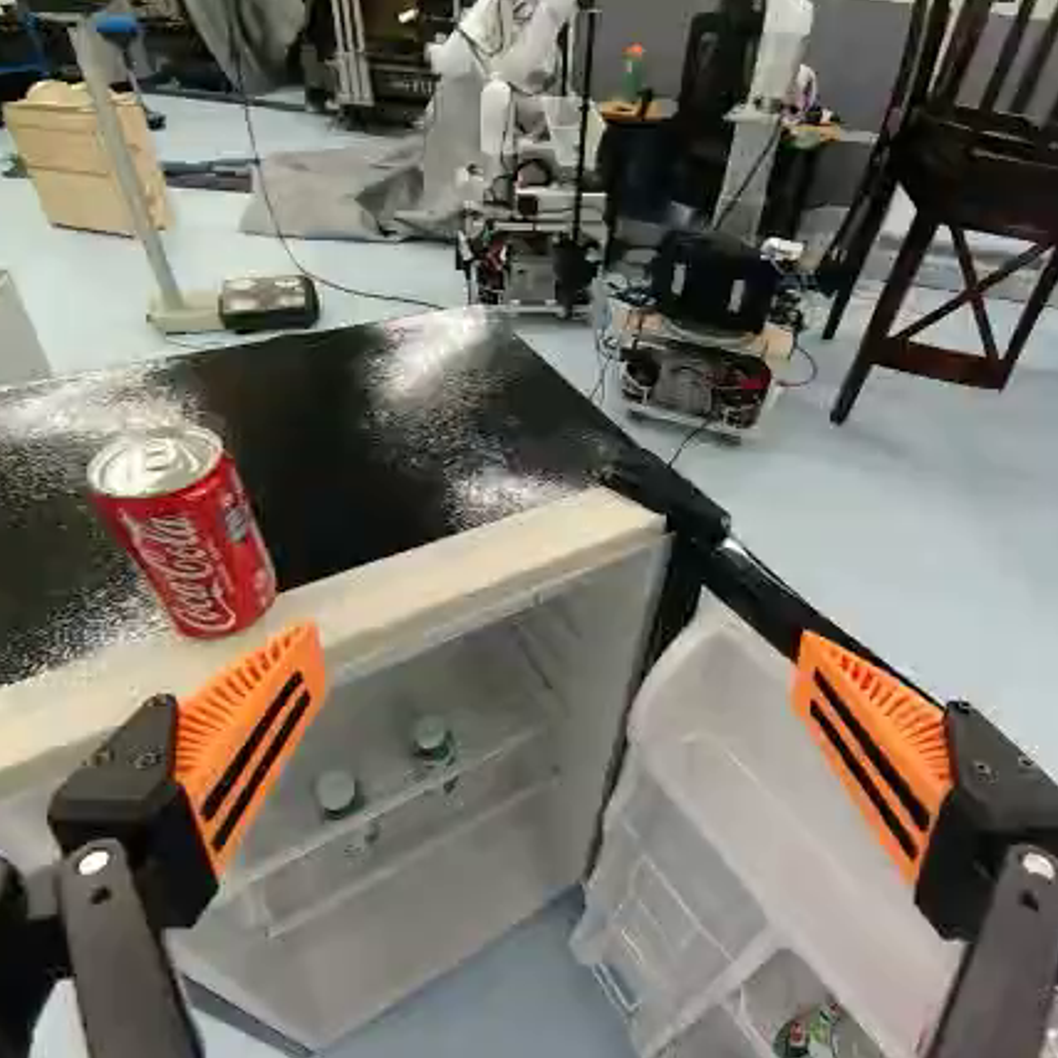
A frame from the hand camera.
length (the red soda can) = 11.2 centimetres
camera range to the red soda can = 27.2 centimetres
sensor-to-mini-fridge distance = 48.8 centimetres
